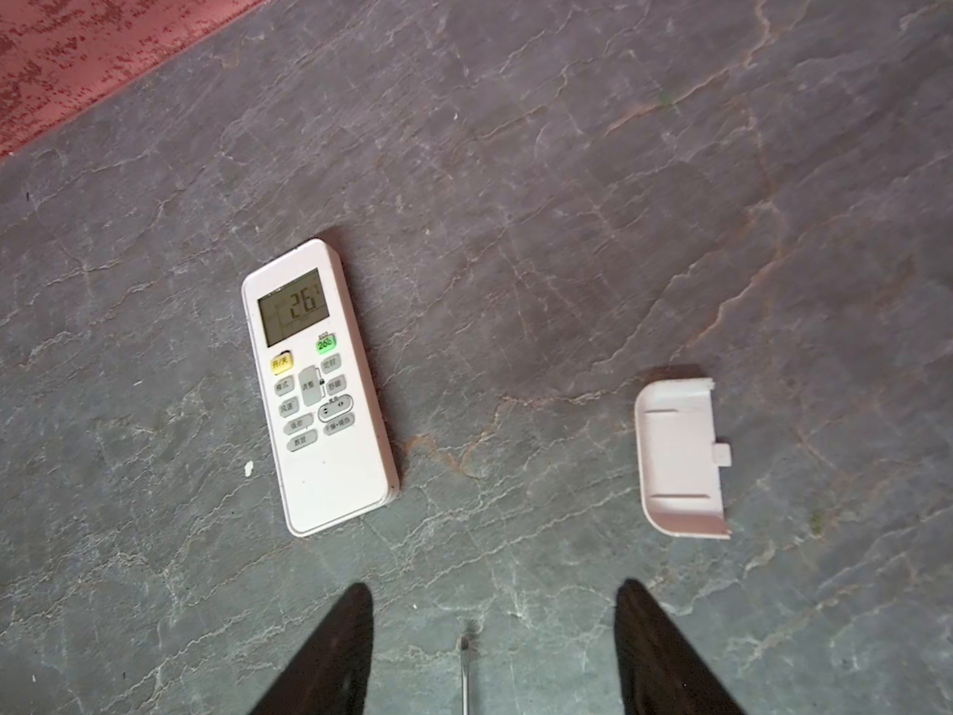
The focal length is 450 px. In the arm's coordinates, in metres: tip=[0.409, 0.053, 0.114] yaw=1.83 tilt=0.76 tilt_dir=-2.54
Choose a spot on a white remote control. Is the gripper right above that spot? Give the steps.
White remote control: at (333, 458)
Spot straight below the gripper: (556, 540)
Error right in the picture ≈ -0.098 m
Error up in the picture ≈ 0.032 m
Picture right, in the arm's axes = (cos(yaw), sin(yaw)) = (cos(1.83), sin(1.83)) = (-0.256, 0.967)
Picture up, in the arm's axes = (-sin(yaw), cos(yaw)) = (-0.967, -0.256)
Move = error right × picture right + error up × picture up = -0.098 × (-0.256, 0.967) + 0.032 × (-0.967, -0.256) = (-0.006, -0.103) m
Target = tip + move = (0.409, 0.053) + (-0.006, -0.103) = (0.403, -0.050) m
Distance to move = √((-0.006)² + (-0.103)²) = 0.103 m
Lined up (within 0.02 m)? 0.103 ≥ 0.02, so no
